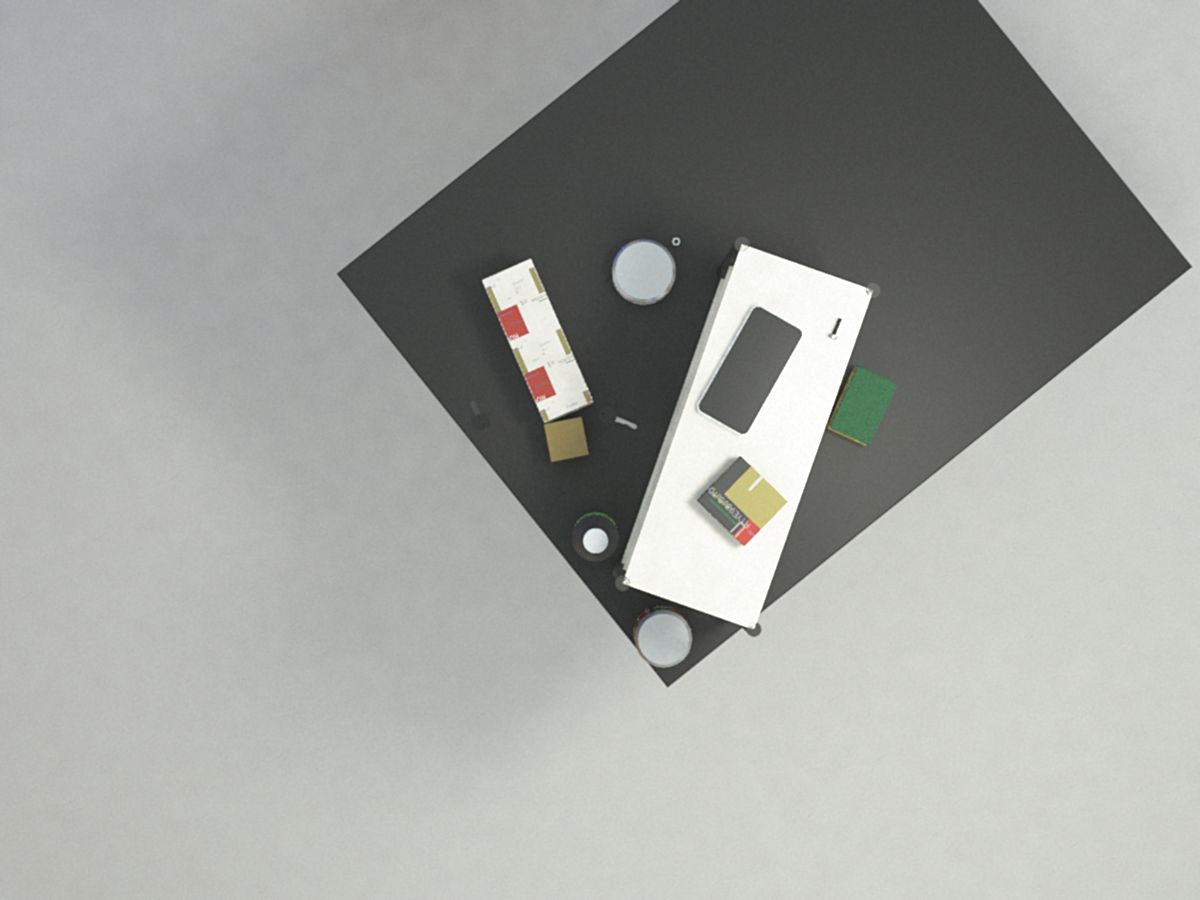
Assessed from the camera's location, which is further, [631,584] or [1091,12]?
[1091,12]

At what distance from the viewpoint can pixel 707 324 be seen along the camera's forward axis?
2414mm

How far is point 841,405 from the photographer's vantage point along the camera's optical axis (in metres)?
2.381

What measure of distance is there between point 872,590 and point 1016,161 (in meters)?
1.024

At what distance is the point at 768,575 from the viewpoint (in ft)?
6.918

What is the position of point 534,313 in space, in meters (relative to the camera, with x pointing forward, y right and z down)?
(2.346, -0.086, -0.180)

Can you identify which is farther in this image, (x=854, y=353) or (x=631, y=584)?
(x=854, y=353)

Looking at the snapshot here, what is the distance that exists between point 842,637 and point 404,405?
0.896 m

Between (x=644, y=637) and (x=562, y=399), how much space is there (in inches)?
13.01

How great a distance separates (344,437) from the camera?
3.212 meters

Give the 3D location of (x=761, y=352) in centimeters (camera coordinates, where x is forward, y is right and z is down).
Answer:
(210.3, 19.1, -11.5)

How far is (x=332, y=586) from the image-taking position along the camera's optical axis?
10.529 ft

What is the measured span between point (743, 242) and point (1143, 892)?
171.9cm

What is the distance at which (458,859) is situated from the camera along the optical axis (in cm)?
320.5

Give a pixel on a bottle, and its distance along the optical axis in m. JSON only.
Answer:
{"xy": [595, 536], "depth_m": 2.184}

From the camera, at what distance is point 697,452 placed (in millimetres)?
2110

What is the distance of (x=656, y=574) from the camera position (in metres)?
2.108
